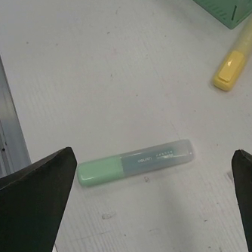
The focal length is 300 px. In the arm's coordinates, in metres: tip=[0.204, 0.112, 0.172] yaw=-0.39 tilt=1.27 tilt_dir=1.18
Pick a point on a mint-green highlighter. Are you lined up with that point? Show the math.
Mint-green highlighter: at (136, 161)
Spot straight below the gripper: (160, 200)
Error right in the image ~ -0.025 m
Error up in the image ~ 0.037 m
Image right, in the arm's axes = (cos(yaw), sin(yaw)) = (cos(-0.39), sin(-0.39)) = (0.925, -0.380)
Image up, in the arm's axes = (-sin(yaw), cos(yaw)) = (0.380, 0.925)
Move = error right * image right + error up * image up = -0.025 * (0.925, -0.380) + 0.037 * (0.380, 0.925) = (-0.009, 0.044) m
Goal = tip + move = (0.204, 0.112) + (-0.009, 0.044) = (0.195, 0.156) m
Length of the move = sqrt((-0.009)**2 + 0.044**2) = 0.045 m
Lined up (within 0.02 m)? 0.045 >= 0.02, so no
